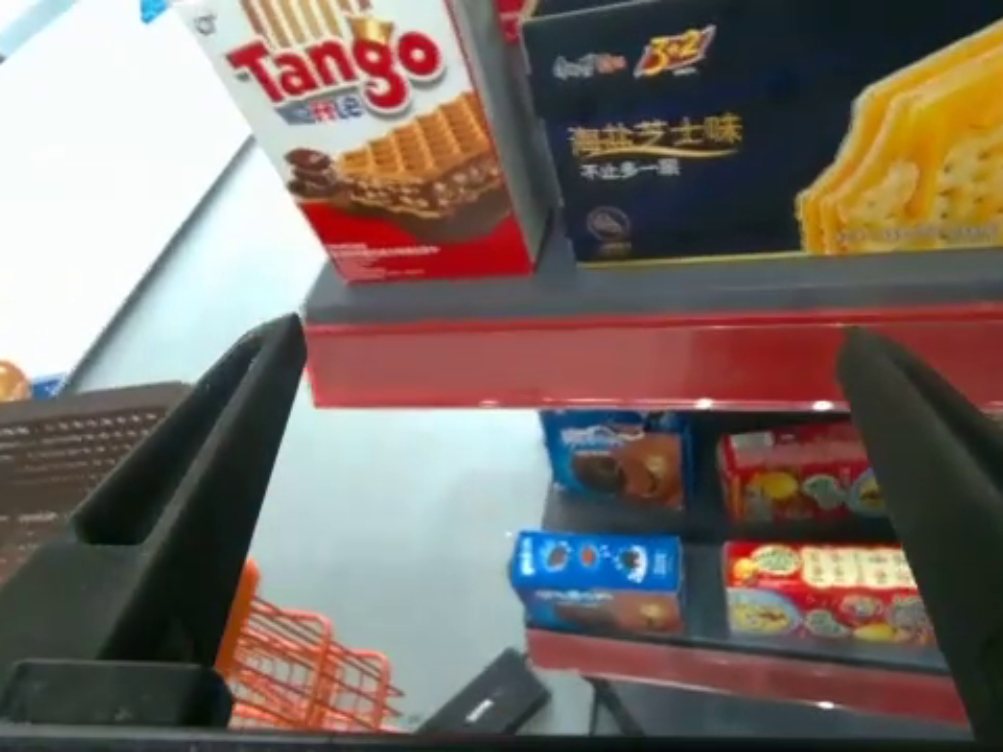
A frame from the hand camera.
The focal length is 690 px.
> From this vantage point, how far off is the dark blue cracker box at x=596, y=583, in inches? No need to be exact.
21 in
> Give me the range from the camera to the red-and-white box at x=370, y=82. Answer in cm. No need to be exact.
24 cm
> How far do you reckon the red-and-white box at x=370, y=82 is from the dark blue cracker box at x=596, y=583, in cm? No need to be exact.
42 cm
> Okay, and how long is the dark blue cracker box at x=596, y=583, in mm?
135 mm
